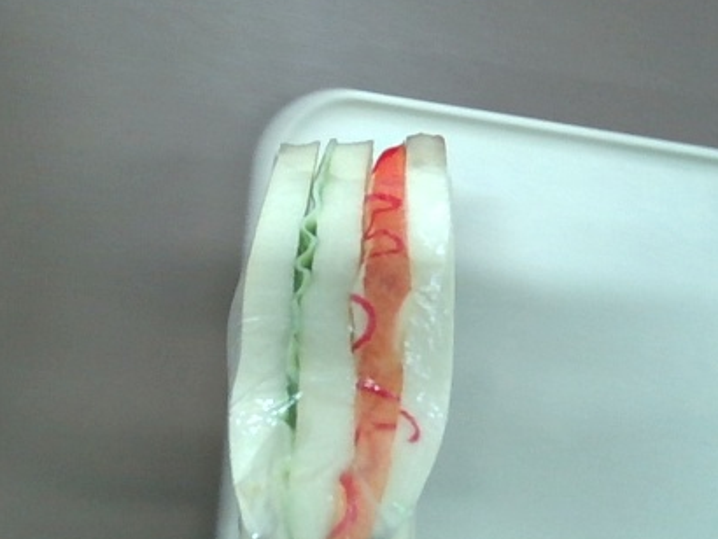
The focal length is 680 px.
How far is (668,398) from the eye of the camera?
0.291 meters

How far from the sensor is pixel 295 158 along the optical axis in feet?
0.536

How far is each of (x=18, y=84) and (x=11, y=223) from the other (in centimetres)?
5.5

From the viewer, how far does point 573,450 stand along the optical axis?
29.6cm

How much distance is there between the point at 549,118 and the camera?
0.903 feet

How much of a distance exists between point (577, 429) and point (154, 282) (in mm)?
194

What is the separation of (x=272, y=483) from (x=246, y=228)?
0.174 m

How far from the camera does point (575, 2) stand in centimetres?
26.9

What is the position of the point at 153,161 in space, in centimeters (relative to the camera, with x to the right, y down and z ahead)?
(-8.3, -4.3, 28.2)

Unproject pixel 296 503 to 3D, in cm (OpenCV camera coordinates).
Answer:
(-1.1, 4.3, 12.2)

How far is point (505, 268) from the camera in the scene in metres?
0.284

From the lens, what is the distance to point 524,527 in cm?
30.2

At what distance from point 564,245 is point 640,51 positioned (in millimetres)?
81

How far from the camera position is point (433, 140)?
0.518 feet

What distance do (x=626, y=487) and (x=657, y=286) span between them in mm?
93

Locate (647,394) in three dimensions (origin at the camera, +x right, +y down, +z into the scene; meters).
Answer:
(0.127, 0.055, 0.291)

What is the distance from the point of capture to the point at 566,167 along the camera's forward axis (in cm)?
27.7

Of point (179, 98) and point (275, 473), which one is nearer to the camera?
point (275, 473)

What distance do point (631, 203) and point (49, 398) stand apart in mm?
263

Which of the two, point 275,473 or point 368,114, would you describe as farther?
point 368,114

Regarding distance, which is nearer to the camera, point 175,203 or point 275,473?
point 275,473
